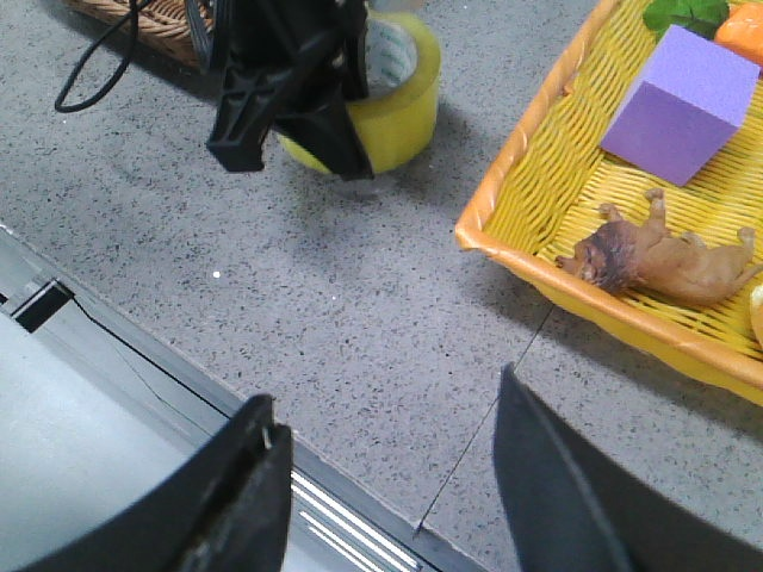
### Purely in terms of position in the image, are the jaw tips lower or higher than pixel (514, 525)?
higher

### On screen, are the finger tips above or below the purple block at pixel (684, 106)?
below

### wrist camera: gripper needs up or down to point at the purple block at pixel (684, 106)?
up

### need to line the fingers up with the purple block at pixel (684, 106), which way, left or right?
right

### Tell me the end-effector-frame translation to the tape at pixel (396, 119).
right: 6mm, up: 34mm and forward: 254mm

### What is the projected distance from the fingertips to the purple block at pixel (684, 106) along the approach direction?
251mm

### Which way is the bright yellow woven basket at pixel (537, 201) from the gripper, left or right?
right

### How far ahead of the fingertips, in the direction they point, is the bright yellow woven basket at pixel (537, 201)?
232mm

